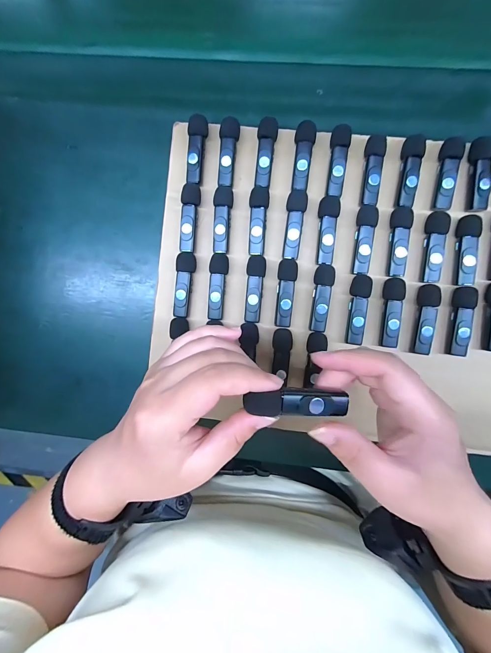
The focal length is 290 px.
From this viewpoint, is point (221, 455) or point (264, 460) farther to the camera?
point (264, 460)

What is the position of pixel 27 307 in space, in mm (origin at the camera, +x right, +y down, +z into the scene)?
(-236, -21, 308)

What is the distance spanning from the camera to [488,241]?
282mm

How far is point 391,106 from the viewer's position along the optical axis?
0.939 ft

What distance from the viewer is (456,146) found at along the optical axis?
0.268 m

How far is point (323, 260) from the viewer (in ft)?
0.932

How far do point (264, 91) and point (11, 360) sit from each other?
0.395 meters

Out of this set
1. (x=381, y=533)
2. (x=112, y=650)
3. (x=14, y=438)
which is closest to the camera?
(x=112, y=650)

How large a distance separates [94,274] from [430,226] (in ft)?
1.107

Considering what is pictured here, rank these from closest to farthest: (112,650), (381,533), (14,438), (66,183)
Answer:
(112,650) → (381,533) → (66,183) → (14,438)

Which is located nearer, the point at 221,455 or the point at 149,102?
the point at 221,455

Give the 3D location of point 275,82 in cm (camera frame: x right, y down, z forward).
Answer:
(3.0, -24.5, 28.1)

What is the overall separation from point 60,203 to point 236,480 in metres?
0.346

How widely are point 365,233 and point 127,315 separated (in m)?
0.253

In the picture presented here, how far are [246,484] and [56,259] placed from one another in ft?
1.015

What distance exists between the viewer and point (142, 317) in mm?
308

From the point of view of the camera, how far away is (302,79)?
27.7 centimetres

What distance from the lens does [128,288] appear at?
0.997 feet

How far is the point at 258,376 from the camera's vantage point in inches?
6.86

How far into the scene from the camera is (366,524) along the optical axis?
0.262 meters

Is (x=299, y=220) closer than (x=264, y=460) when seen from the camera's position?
Yes

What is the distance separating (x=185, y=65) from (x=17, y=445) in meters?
1.365

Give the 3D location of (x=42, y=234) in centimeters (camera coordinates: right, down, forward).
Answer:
(-21.6, -9.9, 29.9)
